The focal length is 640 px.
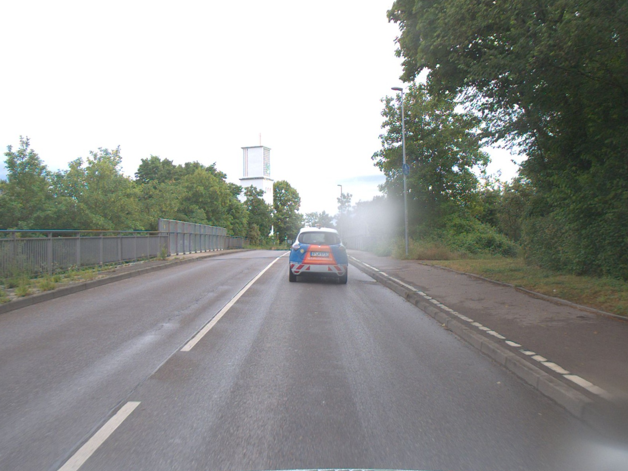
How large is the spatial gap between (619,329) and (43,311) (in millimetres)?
9434

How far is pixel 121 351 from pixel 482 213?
4229cm

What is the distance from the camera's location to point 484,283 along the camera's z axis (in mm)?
15806

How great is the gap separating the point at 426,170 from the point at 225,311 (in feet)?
97.9

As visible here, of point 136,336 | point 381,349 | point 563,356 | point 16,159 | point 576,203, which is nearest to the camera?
point 563,356

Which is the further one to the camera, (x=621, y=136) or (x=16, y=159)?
(x=16, y=159)

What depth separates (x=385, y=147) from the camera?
42833 mm

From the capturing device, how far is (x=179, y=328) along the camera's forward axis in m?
9.62

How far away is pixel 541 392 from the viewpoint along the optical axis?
6.15 metres

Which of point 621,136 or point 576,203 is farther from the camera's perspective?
point 576,203

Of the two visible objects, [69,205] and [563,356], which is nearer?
[563,356]

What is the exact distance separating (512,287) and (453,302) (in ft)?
8.47

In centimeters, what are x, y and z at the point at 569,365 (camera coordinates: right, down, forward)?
(263, 127, 661)

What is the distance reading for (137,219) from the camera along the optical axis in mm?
54066

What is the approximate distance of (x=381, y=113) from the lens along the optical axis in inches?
1655

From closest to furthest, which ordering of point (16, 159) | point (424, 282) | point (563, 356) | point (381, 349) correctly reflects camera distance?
point (563, 356)
point (381, 349)
point (424, 282)
point (16, 159)

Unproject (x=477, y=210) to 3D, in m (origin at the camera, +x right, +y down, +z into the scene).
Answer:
(11.27, -1.64, 44.08)

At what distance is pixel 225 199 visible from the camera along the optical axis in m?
66.5

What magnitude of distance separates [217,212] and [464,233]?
33436 millimetres

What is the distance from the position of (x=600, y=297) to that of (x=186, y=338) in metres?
7.25

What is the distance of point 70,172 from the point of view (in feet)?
163

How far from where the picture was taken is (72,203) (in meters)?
46.1

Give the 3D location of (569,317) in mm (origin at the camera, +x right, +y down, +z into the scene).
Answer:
(3953, 1209, 9905)
